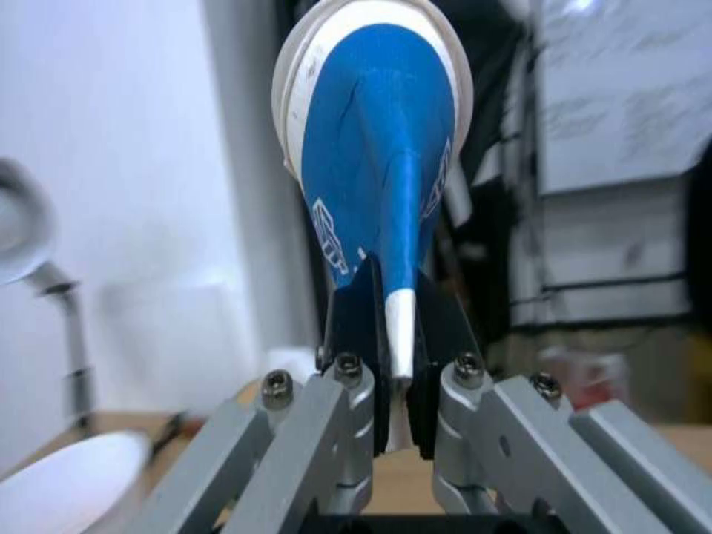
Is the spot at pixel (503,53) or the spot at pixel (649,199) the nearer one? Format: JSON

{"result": "spot at pixel (503,53)"}

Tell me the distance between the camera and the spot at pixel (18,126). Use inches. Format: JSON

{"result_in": 30.0}

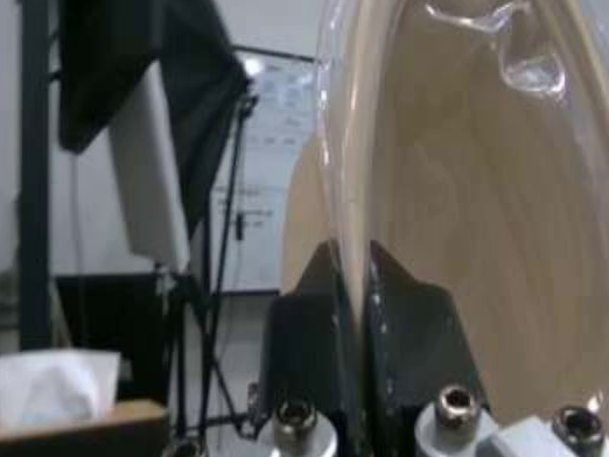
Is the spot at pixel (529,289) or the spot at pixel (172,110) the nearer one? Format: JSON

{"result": "spot at pixel (529,289)"}

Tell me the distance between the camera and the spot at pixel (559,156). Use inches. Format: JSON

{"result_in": 7.2}

